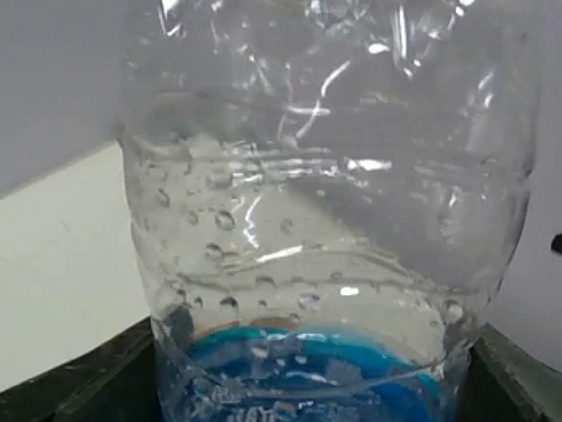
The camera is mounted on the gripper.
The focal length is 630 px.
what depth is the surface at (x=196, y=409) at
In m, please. 0.109 m
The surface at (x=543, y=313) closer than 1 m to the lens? yes
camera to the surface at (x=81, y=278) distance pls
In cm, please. 61.3 cm
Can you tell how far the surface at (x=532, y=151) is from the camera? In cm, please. 65.5 cm
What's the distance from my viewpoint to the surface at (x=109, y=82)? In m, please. 0.713 m
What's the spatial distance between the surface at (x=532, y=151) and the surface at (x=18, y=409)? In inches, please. 25.6 in
